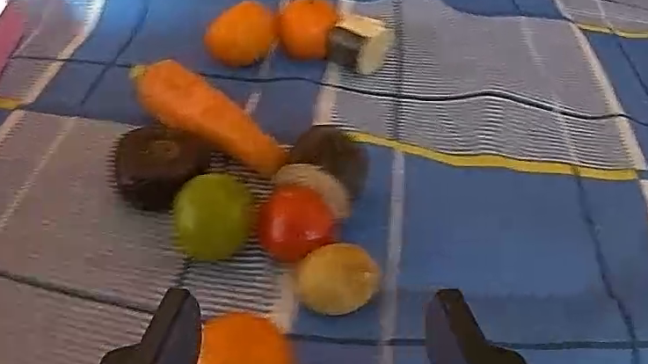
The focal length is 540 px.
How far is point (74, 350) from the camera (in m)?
0.17
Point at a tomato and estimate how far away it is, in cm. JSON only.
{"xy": [295, 224], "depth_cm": 19.5}
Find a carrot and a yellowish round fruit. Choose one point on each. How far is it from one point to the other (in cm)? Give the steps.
Carrot: at (210, 114), depth ≈ 24.2 cm
Yellowish round fruit: at (338, 279), depth ≈ 18.0 cm
Difference in the image plane ≈ 8.1 cm
Depth difference = 24.2 - 18.0 = 6.2 cm
Straight-line distance = √(difference in the image plane² + depth difference²) = √(8.1² + 6.2²) = 10.2 cm
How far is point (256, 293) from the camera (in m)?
0.19
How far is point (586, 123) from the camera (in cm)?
25.6
